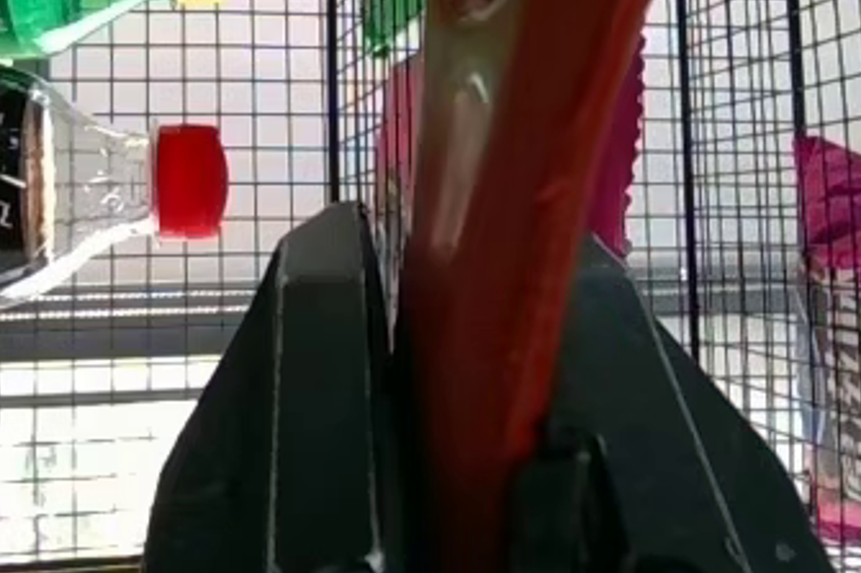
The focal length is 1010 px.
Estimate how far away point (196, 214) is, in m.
0.245
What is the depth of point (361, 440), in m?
0.062
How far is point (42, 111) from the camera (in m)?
0.240
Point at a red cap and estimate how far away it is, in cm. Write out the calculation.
Position in the image: (188, 158)
Opposite edges: (191, 124), (191, 237)
Apparent span = 237 - 124 = 113 px
Actual span ≈ 2.8 cm
Depth = focal length × actual span / apparent span = 1010 × 2.8 / 113 = 25.0 cm
